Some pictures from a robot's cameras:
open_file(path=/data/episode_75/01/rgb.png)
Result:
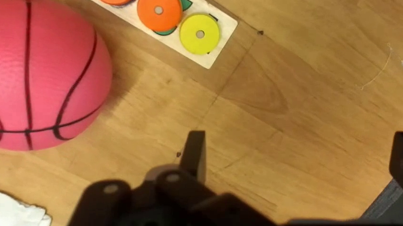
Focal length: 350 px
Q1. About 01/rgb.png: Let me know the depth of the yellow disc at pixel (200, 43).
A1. 314 mm

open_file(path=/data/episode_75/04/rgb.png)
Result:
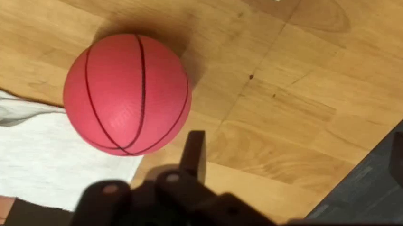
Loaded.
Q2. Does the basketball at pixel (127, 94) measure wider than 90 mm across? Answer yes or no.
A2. yes

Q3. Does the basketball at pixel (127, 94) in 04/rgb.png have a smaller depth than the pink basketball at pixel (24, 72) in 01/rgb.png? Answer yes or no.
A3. no

